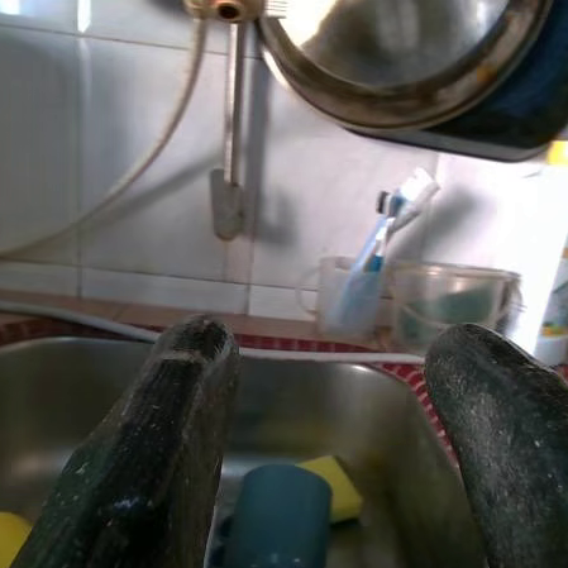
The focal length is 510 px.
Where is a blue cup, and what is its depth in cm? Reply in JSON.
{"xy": [278, 535], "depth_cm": 38.1}
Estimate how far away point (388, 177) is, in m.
0.545
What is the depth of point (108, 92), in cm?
50.8
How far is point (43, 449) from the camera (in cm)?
48.4
